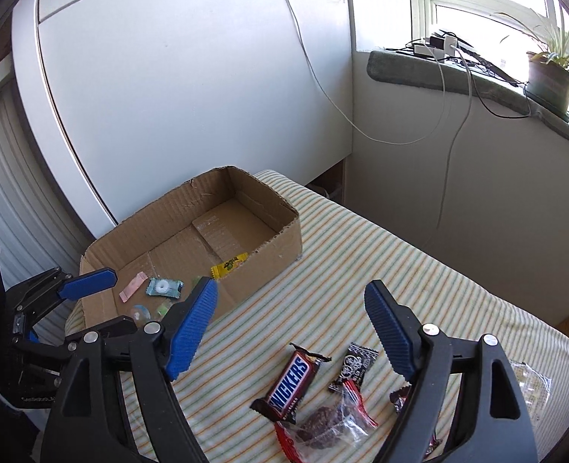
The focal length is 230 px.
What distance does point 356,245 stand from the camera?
10.58 inches

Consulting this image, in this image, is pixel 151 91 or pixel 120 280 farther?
pixel 120 280

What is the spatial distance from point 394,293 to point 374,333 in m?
0.051

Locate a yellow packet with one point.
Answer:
[229, 265]

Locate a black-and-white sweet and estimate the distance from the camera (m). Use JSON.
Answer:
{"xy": [353, 365], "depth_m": 0.170}

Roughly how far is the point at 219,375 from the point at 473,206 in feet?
1.981

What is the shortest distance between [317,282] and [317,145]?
0.397 metres

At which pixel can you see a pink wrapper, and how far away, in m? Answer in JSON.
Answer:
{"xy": [132, 286], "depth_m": 0.249}

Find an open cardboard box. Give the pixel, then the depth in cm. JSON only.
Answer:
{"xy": [276, 246], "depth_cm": 21.9}

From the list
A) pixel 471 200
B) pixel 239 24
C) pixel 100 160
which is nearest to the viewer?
pixel 100 160

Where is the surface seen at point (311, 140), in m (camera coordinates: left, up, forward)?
(-0.064, 0.213, 0.513)

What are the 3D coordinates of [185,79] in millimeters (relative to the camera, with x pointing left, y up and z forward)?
(142, 213, 255)

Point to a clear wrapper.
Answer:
(529,386)

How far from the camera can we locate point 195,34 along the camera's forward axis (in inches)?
8.63

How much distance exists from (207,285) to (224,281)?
0.299 ft

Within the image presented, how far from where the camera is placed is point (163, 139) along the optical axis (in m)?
0.283

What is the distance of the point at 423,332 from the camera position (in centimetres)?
6.8

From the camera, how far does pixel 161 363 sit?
5.8 cm

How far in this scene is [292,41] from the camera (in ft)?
1.079

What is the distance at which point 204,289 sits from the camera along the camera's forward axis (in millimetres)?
99

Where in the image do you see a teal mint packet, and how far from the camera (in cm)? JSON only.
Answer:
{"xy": [163, 286], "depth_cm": 24.6}

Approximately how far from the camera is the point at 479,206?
1.344ft

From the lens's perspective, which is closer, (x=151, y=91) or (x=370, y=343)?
(x=370, y=343)
